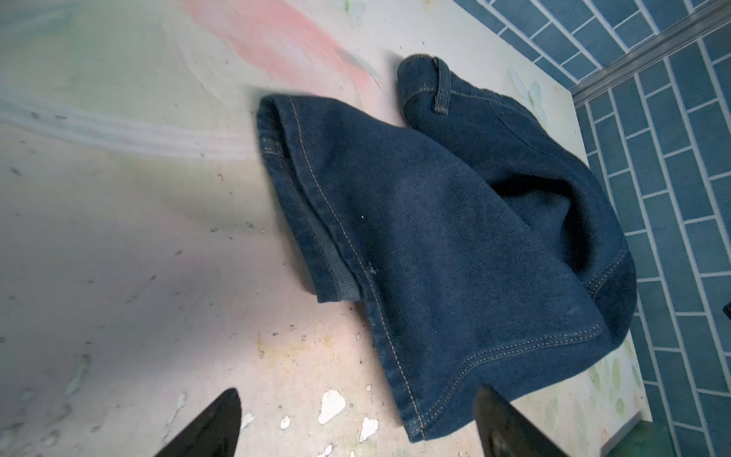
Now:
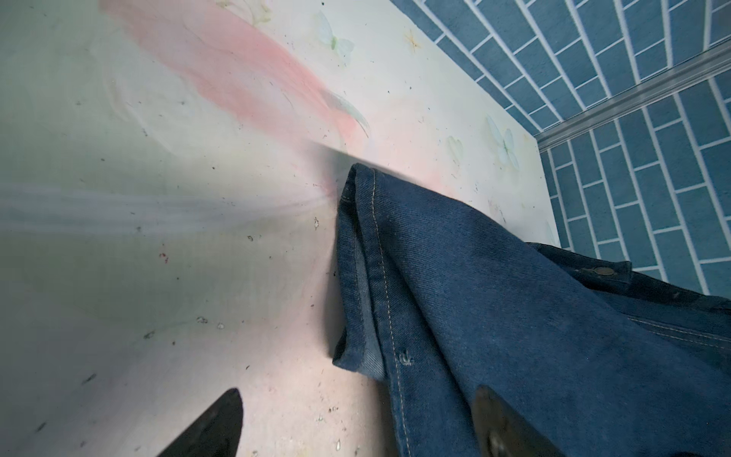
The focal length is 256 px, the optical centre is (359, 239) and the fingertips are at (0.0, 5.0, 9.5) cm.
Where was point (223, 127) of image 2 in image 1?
[258, 81]
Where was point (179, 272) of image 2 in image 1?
[232, 188]
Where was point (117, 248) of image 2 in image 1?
[189, 167]
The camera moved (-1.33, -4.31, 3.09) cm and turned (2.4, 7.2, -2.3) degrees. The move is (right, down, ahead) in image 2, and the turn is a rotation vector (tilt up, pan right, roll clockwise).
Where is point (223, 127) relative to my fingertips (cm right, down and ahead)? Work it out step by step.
Same point in image 1: (258, 81)
Lens distortion: small, but non-square pixels can throw off triangulation
Estimated depth ≈ 15.2 cm
Right of the camera ≈ -8.0 cm
Down from the camera ≈ -6.3 cm
From the fingertips = (right, down, depth) - fingertips = (-8.0, -6.3, 15.2) - (0.0, 5.0, 9.5) = (-8.0, -11.3, 5.7) cm
Between the fingers? no
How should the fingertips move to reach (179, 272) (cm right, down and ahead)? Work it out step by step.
Same point in image 1: (232, 188)
Lens distortion: small
Corrected for the turn = (232, 188) rotated by (-2.4, -7.2, 2.3) degrees = (192, 190)
Disparity in y = 190 - 272 = -82 px
Pixels from centre = 190 - 239 = -49 px
Depth = (focal length × move down - pixels from centre × move ahead) / disparity = (256 × (-4.31) - (-49) × 3.09) / (-82) = (-1103.36 - (-151.41)) / (-82) = -951.95 / (-82) = 11.6 cm
Right of the camera ≈ -8.1 cm
Down from the camera ≈ 1.3 cm
From the fingertips = (right, down, depth) - fingertips = (-8.1, 1.3, 11.6) - (0.0, 5.0, 9.5) = (-8.1, -3.7, 2.1) cm
Between the fingers? no
